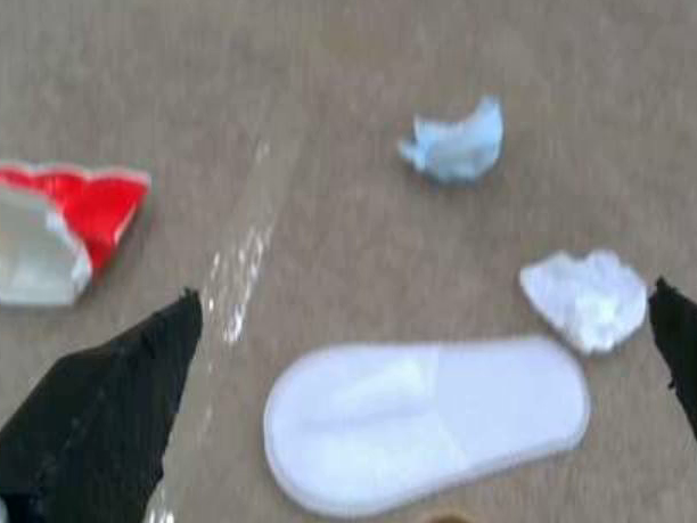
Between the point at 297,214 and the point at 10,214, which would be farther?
the point at 297,214

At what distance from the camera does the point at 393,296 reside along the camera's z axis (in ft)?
1.680

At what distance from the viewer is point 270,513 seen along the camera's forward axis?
41.0 cm

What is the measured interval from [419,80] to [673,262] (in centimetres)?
32.0

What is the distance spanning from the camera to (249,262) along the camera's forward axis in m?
0.518

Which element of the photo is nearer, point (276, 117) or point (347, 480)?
point (347, 480)

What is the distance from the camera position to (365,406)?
0.449m

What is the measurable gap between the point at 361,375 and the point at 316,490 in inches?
3.32

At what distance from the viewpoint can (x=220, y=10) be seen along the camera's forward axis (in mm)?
690

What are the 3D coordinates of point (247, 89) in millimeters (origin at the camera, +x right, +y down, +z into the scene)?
(-109, -141, 629)

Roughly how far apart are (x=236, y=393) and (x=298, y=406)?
0.052 metres

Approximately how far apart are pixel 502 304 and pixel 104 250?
1.159ft

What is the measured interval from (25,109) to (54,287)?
0.616ft

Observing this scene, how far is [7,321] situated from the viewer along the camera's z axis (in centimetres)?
46.9

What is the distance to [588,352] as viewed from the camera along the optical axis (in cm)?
49.7

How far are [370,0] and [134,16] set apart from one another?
283 millimetres

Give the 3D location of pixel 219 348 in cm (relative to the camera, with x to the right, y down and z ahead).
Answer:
(-10.8, 5.5, 47.3)

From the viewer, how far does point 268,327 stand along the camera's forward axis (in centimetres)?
48.6

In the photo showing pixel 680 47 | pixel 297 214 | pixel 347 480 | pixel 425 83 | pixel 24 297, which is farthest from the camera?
pixel 680 47

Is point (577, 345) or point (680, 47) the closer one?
point (577, 345)

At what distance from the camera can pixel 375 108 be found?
632 mm

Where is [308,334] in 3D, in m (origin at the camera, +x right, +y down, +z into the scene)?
(-0.034, 0.048, 0.485)

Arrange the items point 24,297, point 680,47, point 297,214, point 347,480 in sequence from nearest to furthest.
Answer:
point 347,480, point 24,297, point 297,214, point 680,47
